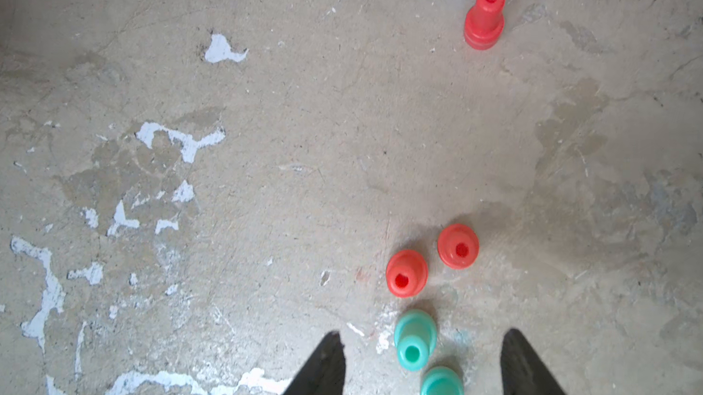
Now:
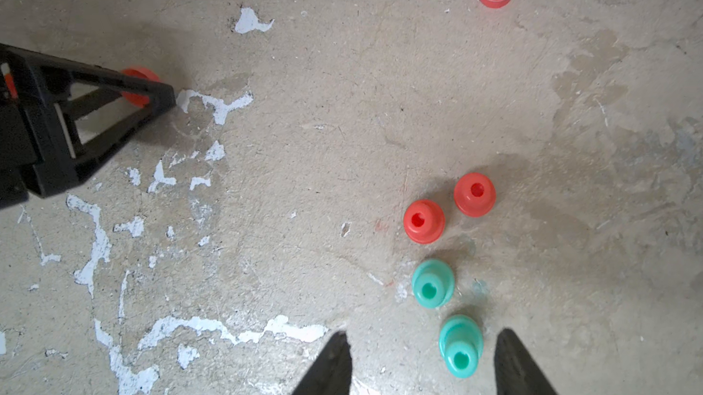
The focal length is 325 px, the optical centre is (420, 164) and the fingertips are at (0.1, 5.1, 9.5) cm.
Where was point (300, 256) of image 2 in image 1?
[277, 306]
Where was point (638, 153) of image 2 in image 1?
[615, 204]
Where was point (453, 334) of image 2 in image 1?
[435, 393]
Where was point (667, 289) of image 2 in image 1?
[638, 338]
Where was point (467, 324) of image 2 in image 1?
[449, 378]
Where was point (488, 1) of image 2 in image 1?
[474, 43]
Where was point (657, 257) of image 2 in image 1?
[630, 306]
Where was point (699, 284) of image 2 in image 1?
[667, 332]
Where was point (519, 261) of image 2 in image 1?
[500, 311]
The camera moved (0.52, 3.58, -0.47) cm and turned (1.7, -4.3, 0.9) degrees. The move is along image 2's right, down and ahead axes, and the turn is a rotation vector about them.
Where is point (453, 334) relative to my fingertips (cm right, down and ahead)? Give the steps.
In image 1: (435, 393)
Lens distortion: small
Without the rotation = (435, 393) rotated by (-1.7, 4.3, -0.9) degrees = (464, 409)
Shift in y = 409 − 334 = 75 px
Pixels from centre = 409 − 164 = 245 px
Depth = (focal length × move down − pixels from centre × move ahead) ÷ shift = (325 × 3.58 − 245 × (-0.47)) ÷ 75 = (1163.5 − (-115.15)) ÷ 75 = 1278.65 ÷ 75 = 17.0 cm
Right of the camera ≈ 1.7 cm
Down from the camera ≈ 8.3 cm
From the fingertips = (right, down, depth) − fingertips = (1.7, 8.3, 17.0) − (0.1, 5.1, 9.5) = (1.6, 3.2, 7.5) cm
If I closed now, would that point be between the fingertips? no
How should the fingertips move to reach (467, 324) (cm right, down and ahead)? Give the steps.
In image 1: (449, 378)
Lens distortion: small
Without the rotation = (449, 378) rotated by (-1.7, 4.3, -0.9) degrees = (478, 394)
Shift in y = 394 − 324 = 70 px
Pixels from centre = 394 − 164 = 230 px
Depth = (focal length × move down − pixels from centre × move ahead) ÷ shift = (325 × 3.58 − 230 × (-0.47)) ÷ 70 = (1163.5 − (-108.1)) ÷ 70 = 1271.6 ÷ 70 = 18.2 cm
Right of the camera ≈ 2.6 cm
Down from the camera ≈ 8.3 cm
From the fingertips = (right, down, depth) − fingertips = (2.6, 8.3, 18.2) − (0.1, 5.1, 9.5) = (2.5, 3.2, 8.7) cm
If I closed now, would that point be between the fingertips? no
